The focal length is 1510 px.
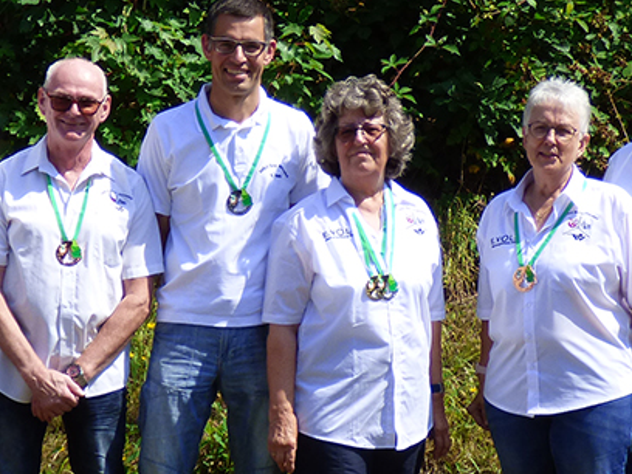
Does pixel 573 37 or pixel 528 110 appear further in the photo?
pixel 573 37

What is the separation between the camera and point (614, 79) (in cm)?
784

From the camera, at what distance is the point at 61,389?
500 cm

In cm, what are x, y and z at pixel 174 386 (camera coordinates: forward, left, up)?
(516, 49, -51)

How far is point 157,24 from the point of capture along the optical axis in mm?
7331

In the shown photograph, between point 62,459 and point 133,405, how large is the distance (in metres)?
0.47

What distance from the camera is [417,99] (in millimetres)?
8003

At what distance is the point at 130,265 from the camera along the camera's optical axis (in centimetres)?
517

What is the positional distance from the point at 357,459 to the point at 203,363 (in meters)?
0.62

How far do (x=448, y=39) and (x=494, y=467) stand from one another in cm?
226

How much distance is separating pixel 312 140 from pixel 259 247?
440 millimetres

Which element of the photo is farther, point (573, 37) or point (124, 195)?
point (573, 37)

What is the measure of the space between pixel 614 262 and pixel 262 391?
127 cm

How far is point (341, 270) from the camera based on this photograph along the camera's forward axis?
4985 mm

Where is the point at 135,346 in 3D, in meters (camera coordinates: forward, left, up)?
(7.03, 0.84, -0.51)

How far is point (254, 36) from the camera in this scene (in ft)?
17.0

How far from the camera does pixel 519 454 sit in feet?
17.2

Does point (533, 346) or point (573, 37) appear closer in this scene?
point (533, 346)

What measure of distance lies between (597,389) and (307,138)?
1333 mm

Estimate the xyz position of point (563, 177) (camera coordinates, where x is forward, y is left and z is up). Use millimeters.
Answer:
(5175, -837, 201)

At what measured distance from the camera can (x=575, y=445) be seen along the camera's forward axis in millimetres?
5117
